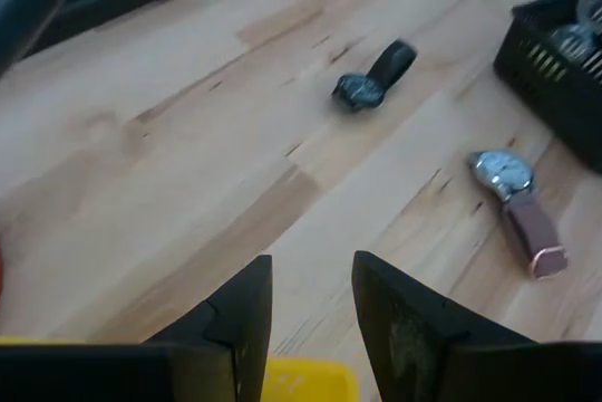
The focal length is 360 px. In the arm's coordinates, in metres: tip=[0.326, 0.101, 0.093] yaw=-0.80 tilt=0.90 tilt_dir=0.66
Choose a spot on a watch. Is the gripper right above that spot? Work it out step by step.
Watch: pixel (502, 171)
Going straight down, the gripper lands at: (277, 336)
Offset right in the image: about 0.153 m
Offset up in the image: about 0.108 m
Image right, in the arm's axes = (cos(yaw), sin(yaw)) = (cos(-0.80), sin(-0.80)) = (0.697, -0.717)
Image up, in the arm's axes = (-sin(yaw), cos(yaw)) = (0.717, 0.697)
Move = offset right * image right + offset up * image up = 0.153 * (0.697, -0.717) + 0.108 * (0.717, 0.697) = (0.184, -0.034) m
Target = tip + move = (0.326, 0.101) + (0.184, -0.034) = (0.510, 0.067) m
Length of the move = sqrt(0.184^2 + (-0.034)^2) = 0.187 m
Lined up (within 0.02 m)? 0.187 >= 0.02, so no
